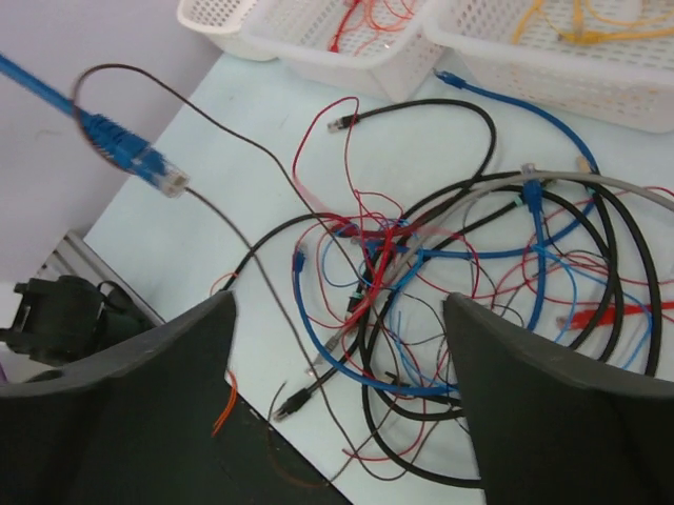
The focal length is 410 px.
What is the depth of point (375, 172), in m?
0.477
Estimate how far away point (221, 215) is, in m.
0.555
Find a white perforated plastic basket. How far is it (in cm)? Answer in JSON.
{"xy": [296, 31], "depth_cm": 57.1}
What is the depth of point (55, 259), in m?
0.684
